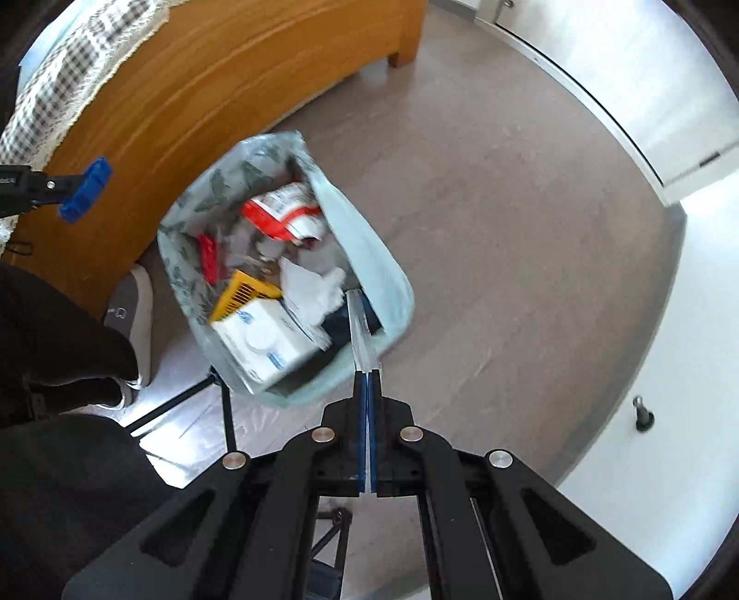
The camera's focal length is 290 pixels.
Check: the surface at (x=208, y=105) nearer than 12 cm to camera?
No
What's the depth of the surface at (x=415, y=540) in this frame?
It's 44.4 cm away.
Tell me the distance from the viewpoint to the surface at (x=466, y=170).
It's roughly 51.4 cm from the lens.
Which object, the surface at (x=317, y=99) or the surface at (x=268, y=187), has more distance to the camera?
I'd go with the surface at (x=317, y=99).
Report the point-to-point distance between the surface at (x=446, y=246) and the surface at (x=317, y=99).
My estimate is 45.6 cm.
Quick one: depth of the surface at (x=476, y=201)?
Maybe 50.8 cm.
